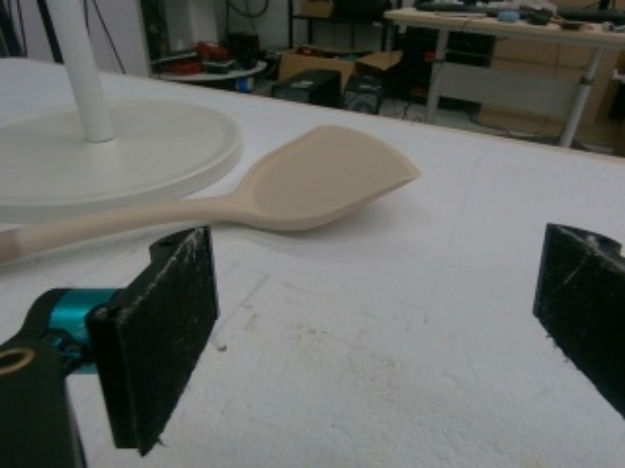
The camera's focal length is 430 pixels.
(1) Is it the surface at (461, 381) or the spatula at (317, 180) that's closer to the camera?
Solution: the surface at (461, 381)
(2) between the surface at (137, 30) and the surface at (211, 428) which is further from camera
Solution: the surface at (137, 30)
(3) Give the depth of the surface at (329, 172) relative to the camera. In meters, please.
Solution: 0.254 m
